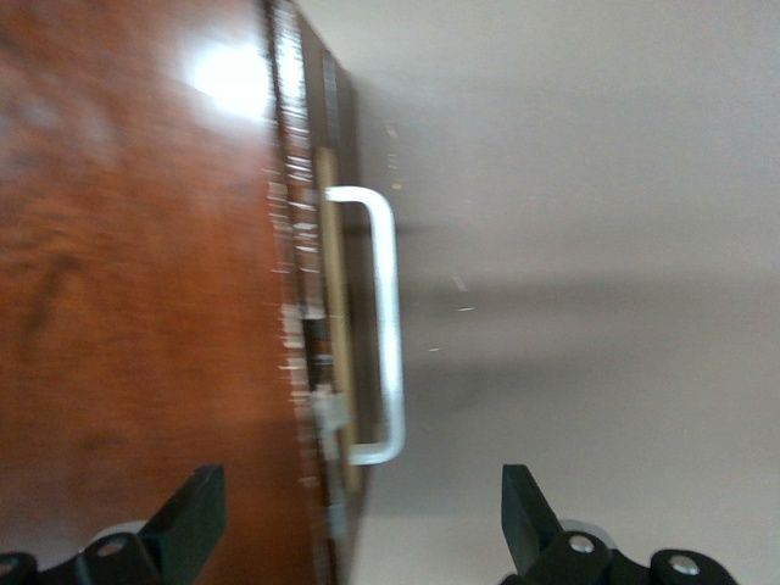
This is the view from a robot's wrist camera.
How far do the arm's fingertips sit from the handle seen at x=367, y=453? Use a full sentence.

The Euclidean distance from the gripper fingertips to the handle seen at x=367, y=453 is 11.8 centimeters.

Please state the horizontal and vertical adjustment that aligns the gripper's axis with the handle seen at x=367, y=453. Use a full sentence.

The sideways and vertical offset from the gripper's axis to the handle seen at x=367, y=453 is 0.5 centimeters to the left and 4.0 centimeters down.

